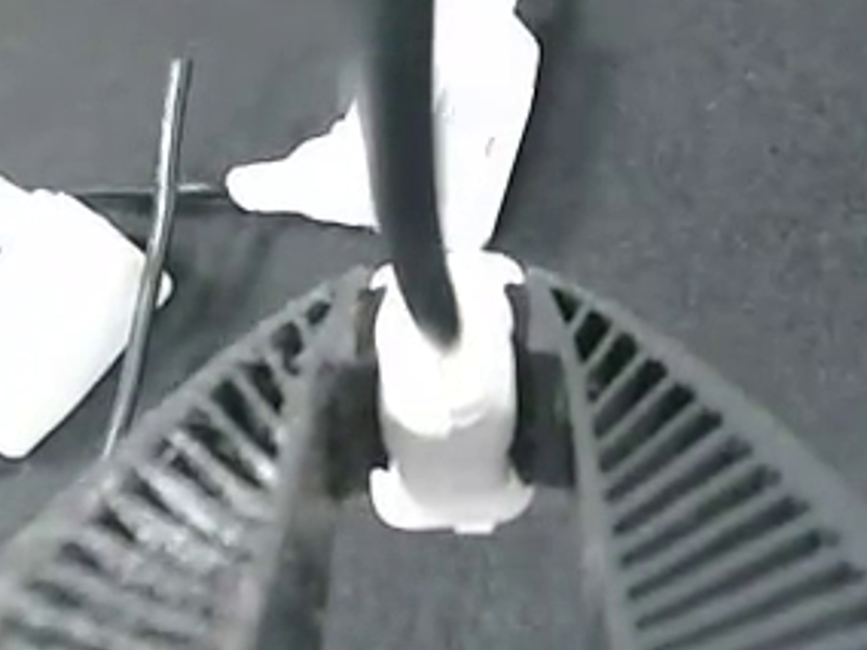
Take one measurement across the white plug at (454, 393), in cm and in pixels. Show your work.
Real size: about 1.2 cm
Edge pixels: (380, 393), (517, 393)
Apparent size = 517 - 380 = 137 px
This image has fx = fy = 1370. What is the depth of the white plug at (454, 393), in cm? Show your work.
Distance = focal length * real size / apparent size = 1370 * 1.2 / 137 = 12.0 cm
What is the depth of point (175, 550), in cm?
9.3
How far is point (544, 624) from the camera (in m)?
0.215
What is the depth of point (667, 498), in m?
0.101
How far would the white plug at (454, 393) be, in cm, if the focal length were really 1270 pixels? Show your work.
Distance = focal length * real size / apparent size = 1270 * 1.2 / 137 = 11.1 cm
